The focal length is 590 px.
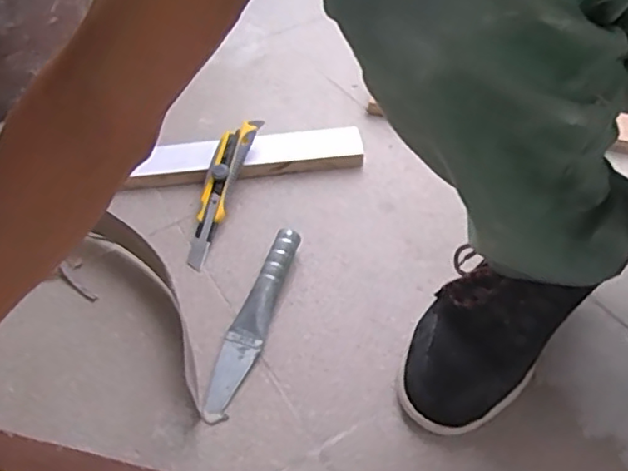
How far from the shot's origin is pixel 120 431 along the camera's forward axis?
19.87 inches

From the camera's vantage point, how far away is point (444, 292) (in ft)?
1.805

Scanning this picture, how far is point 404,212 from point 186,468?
350 mm

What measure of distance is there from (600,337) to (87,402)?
0.463 metres

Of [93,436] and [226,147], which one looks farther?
[226,147]

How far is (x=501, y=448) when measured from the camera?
1.620 feet

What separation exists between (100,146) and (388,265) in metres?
0.362

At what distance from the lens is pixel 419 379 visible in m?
0.522

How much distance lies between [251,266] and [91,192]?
0.280m

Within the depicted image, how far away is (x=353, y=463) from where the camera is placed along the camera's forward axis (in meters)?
0.487

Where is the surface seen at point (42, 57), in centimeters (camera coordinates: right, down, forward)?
(-38.7, -25.3, 80.8)

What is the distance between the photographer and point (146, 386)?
533mm

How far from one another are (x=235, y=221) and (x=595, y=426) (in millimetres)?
390

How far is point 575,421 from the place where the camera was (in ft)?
1.669

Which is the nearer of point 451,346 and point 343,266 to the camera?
point 451,346

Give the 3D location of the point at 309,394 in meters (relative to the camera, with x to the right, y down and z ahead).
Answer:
(-0.005, 0.138, 0.526)

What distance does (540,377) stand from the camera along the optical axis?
1.745ft

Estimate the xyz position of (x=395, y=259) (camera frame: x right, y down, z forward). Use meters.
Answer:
(0.083, 0.024, 0.625)

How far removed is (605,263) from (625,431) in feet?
0.543

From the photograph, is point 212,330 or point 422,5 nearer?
point 422,5

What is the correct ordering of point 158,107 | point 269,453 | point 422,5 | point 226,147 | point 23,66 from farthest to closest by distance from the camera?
1. point 23,66
2. point 226,147
3. point 269,453
4. point 158,107
5. point 422,5

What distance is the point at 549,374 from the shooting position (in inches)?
21.04

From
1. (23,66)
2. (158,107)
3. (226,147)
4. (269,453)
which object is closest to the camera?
(158,107)
